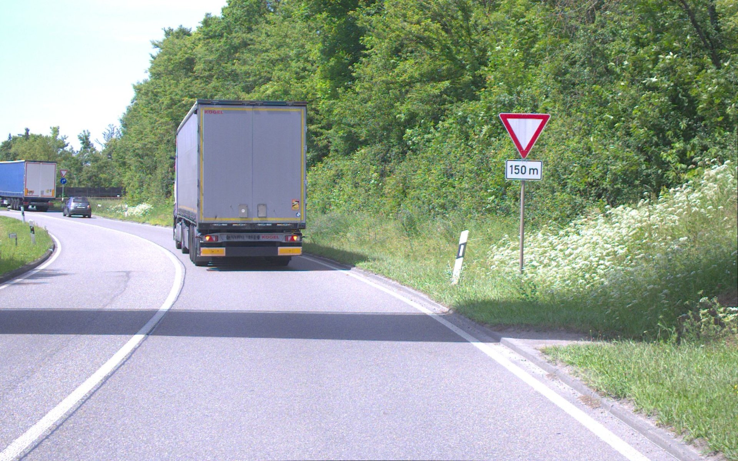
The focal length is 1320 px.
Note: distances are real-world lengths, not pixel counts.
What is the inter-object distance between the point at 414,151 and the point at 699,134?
92.5 feet

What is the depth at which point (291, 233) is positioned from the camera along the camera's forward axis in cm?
3028

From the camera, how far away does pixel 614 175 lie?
25129 millimetres

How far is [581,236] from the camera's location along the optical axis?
23.8 metres

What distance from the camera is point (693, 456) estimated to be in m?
7.74

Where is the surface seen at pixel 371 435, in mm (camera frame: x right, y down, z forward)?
(31, 1398, 8856)

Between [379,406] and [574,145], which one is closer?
[379,406]

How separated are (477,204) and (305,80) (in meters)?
28.9

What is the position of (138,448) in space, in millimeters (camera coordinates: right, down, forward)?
(-1451, 1407, 8393)

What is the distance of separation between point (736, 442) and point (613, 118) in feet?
61.5

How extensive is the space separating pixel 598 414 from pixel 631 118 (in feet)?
54.2

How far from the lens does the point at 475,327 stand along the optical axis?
16537 mm

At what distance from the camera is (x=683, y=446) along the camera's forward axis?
8.07 m

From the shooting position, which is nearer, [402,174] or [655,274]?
[655,274]

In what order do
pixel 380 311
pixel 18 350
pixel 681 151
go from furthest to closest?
pixel 681 151
pixel 380 311
pixel 18 350

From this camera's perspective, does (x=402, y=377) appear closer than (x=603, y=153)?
Yes

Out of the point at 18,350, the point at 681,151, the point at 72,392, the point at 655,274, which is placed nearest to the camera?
the point at 72,392

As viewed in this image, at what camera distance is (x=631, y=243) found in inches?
765

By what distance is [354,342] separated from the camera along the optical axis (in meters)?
14.8

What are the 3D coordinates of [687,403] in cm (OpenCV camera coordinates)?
(224, 123, 918)

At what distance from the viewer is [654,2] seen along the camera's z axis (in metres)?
24.7

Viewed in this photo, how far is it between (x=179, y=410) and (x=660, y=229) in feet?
34.1

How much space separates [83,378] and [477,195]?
82.4ft
